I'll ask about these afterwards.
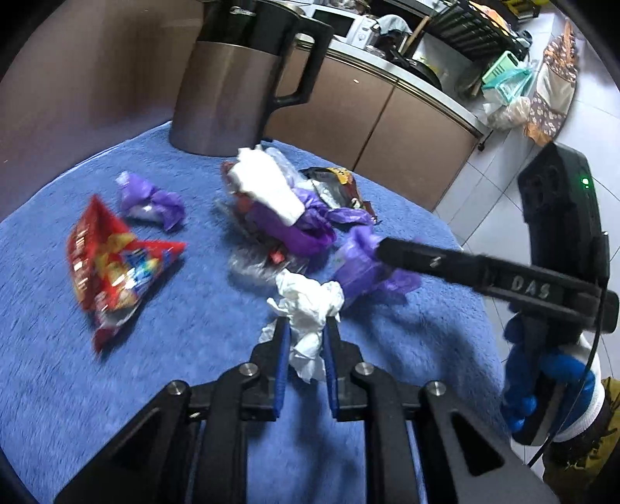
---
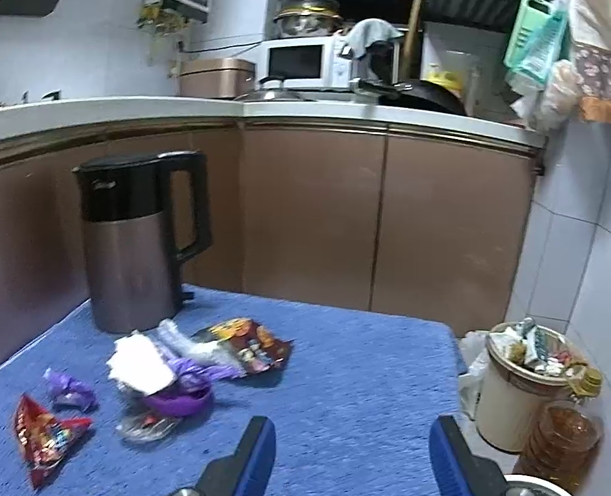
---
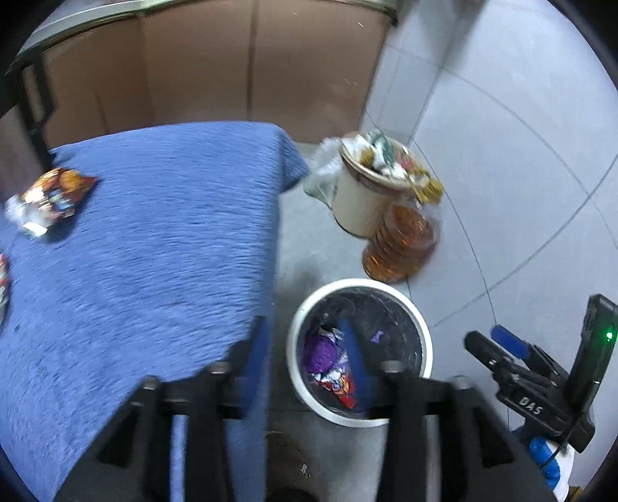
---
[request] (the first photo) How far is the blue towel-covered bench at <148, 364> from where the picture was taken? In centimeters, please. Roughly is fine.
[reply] 10 cm
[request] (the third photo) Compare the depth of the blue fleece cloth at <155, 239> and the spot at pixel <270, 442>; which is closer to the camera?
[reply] the blue fleece cloth at <155, 239>
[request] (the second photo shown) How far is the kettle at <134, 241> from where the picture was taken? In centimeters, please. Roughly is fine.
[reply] 49 cm
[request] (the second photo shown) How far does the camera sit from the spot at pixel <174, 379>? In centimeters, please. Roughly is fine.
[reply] 36 cm
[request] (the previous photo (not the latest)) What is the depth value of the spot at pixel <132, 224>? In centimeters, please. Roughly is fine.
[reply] 48 cm
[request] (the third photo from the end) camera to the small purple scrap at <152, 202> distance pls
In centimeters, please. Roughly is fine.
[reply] 16 cm
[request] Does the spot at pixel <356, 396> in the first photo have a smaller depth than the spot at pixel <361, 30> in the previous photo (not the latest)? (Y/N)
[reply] Y
